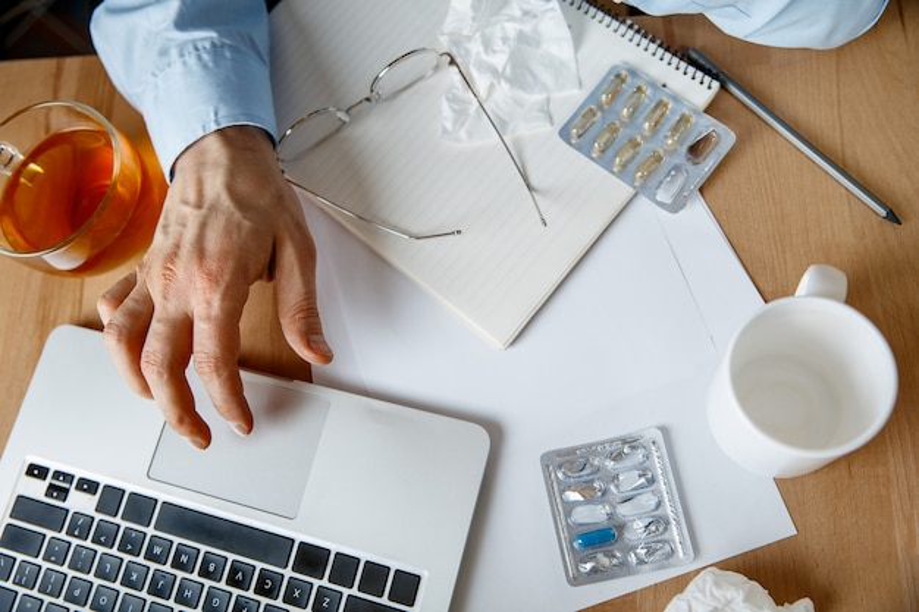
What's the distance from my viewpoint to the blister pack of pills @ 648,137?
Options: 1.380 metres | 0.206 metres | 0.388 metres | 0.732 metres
0.732 metres
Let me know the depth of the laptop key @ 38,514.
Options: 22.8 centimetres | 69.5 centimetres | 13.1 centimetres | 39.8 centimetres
69.5 centimetres
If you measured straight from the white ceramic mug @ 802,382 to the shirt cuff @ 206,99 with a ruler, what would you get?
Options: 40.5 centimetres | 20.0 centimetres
40.5 centimetres
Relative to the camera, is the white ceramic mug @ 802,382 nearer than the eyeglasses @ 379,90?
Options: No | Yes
Yes
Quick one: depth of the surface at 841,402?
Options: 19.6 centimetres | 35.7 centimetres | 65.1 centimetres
65.1 centimetres
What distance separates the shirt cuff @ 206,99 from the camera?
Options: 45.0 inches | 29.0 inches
29.0 inches
